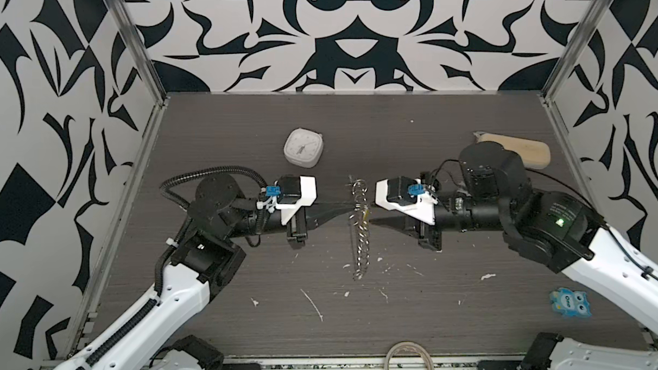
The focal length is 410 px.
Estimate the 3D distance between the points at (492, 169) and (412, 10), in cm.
68.9
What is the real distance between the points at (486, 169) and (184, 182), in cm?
34.5
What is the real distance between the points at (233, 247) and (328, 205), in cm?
14.6
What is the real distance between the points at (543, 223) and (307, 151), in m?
0.675
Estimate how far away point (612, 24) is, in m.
1.009
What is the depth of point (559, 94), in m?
1.247
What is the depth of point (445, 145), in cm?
52.6
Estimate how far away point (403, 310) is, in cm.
85.1
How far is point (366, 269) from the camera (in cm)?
61.8
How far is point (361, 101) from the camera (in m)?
1.235
